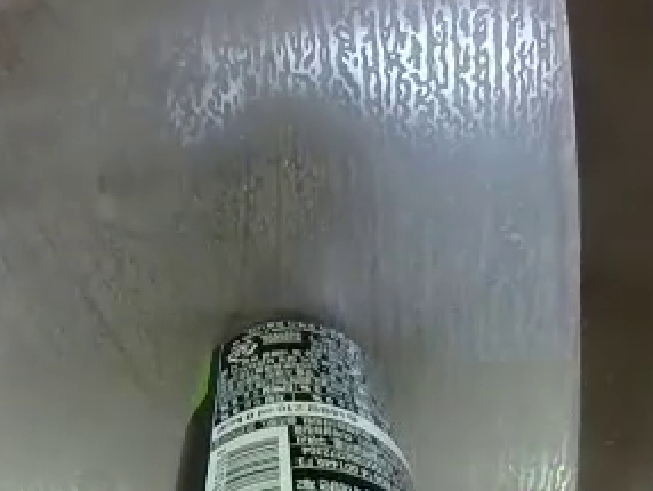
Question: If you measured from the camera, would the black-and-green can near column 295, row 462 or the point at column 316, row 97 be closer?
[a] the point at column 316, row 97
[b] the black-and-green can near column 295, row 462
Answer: b

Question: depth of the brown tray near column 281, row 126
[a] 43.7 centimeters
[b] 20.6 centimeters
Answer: b

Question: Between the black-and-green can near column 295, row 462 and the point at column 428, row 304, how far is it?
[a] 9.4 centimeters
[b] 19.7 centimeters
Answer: a

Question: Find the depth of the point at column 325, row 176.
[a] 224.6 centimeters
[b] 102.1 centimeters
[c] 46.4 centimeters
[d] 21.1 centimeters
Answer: d

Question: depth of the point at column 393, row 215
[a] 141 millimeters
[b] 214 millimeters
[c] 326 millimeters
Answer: b

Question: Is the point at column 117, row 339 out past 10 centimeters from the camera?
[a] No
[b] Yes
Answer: b

